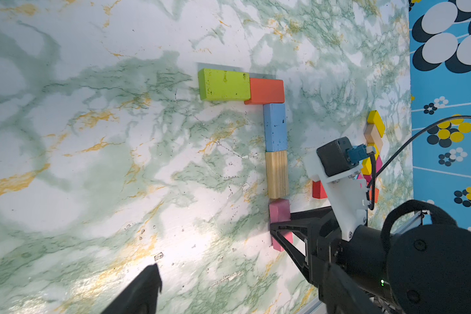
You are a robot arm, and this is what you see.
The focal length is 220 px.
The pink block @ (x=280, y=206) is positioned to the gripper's right.
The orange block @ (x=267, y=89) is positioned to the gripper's right.
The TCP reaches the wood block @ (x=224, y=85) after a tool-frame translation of fourteen millimetres to the left, forty-one millimetres up and one hundred eighty-five millimetres forward.
